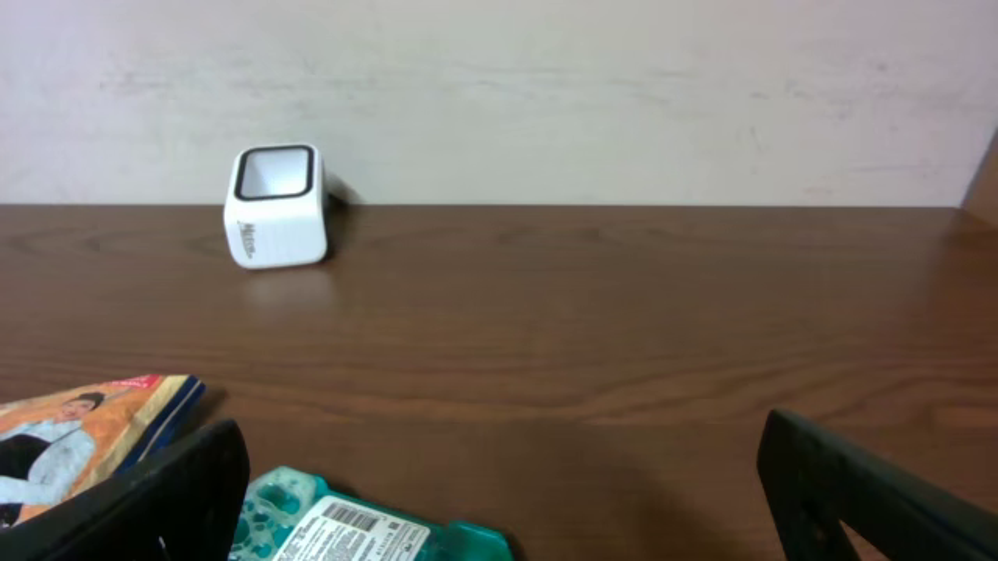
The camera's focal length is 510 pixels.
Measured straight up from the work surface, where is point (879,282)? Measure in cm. 0.0
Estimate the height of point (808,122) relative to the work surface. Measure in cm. 9.5
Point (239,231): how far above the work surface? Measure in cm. 4.4
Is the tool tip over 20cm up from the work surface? No.
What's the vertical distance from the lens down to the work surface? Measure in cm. 24.0
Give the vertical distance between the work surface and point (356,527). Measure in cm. 4.1
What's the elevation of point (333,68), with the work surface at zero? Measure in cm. 15.6
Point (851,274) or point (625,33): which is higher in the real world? point (625,33)
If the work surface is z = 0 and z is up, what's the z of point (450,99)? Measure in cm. 12.3
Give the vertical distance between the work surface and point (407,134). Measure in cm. 8.5
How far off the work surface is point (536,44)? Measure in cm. 17.6
